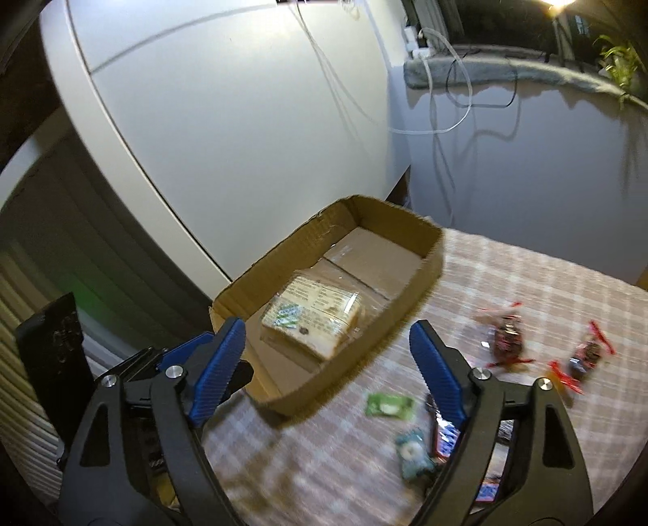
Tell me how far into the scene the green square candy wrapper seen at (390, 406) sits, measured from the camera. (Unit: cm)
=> 20.1 centimeters
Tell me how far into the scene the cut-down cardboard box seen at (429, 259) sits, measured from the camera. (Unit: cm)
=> 23.7 centimeters
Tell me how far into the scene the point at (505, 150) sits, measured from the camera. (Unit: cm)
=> 49.1 centimeters
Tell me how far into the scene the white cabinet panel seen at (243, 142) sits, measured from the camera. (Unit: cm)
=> 30.4 centimeters
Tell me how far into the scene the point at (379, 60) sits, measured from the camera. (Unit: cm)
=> 48.5 centimeters
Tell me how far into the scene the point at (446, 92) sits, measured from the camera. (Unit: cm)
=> 48.0 centimeters
